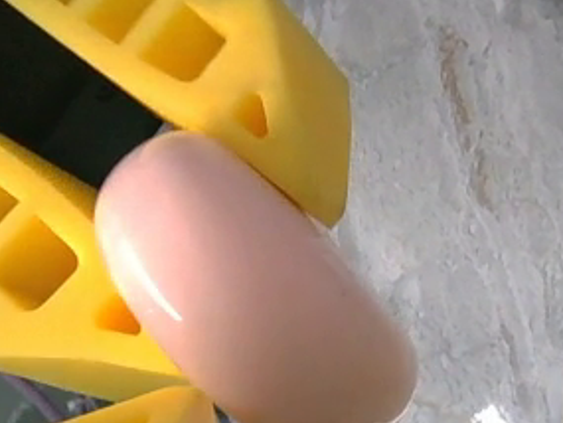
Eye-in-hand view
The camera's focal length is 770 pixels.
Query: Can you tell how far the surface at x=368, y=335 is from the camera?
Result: The depth of the surface at x=368, y=335 is 9.4 centimetres.
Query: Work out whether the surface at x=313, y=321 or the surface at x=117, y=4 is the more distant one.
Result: Of the surface at x=313, y=321 and the surface at x=117, y=4, the more distant from the viewpoint is the surface at x=117, y=4.
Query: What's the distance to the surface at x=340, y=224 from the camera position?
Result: Measured from the camera, the surface at x=340, y=224 is 46.4 centimetres away.
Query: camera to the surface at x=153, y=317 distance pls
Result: Along the camera's viewing axis, the surface at x=153, y=317 is 9.2 centimetres out.
